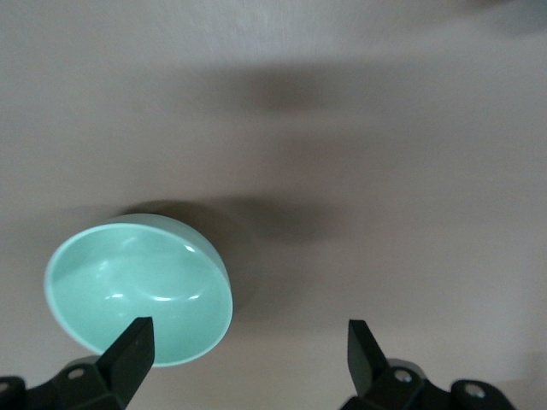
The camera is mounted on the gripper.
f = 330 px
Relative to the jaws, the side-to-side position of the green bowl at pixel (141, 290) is eleven centimetres left.
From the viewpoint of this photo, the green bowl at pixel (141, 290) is twenty-nine centimetres away.
